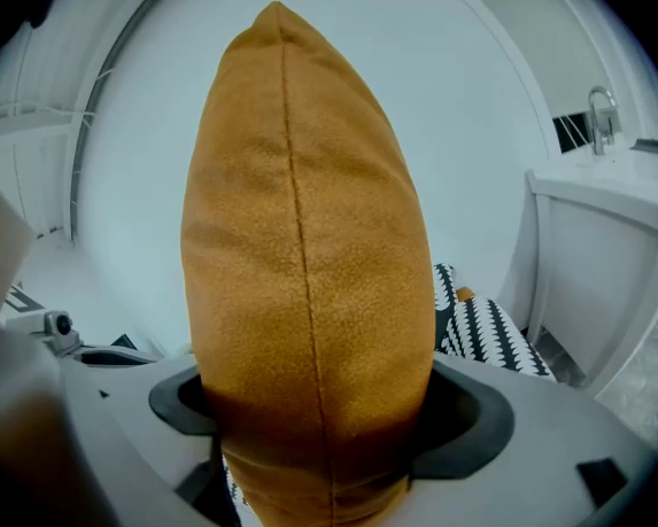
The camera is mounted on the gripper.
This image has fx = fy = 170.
Question: Is the orange pillow at pixel x=307, y=260 further back in the scene than the spot at x=178, y=134? True or false?
Answer: False.

Question: I need the actual distance from the orange pillow at pixel x=307, y=260 to the spot at x=162, y=318, not the on-screen one.
Answer: 159.3 centimetres.

Question: is the spot at x=269, y=201 more distant from the lens than the spot at x=469, y=245
True or false?
Answer: False.

Question: What is the depth value of the spot at x=443, y=299?
Answer: 47.1 centimetres.

Question: Depth reading at the spot at x=450, y=202?
Answer: 44.5 centimetres.

Question: Estimate the distance between the camera and the spot at x=162, y=318.
Answer: 95.3 centimetres.

Question: I'm checking: the spot at x=297, y=376 further than 8 centimetres from the camera? True or false?
Answer: False.

